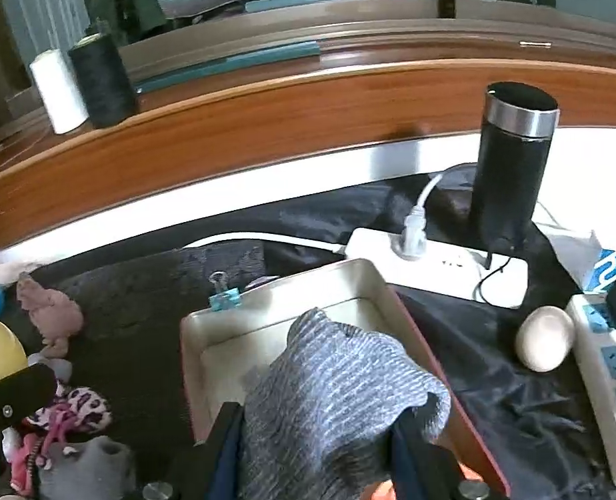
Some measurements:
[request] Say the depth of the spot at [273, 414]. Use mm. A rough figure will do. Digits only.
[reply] 112
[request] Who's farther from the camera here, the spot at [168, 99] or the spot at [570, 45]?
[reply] spot at [570, 45]
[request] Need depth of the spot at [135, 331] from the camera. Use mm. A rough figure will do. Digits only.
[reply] 407
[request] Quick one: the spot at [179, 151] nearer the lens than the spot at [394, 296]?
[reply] no
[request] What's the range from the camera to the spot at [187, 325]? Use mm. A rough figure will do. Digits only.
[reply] 332
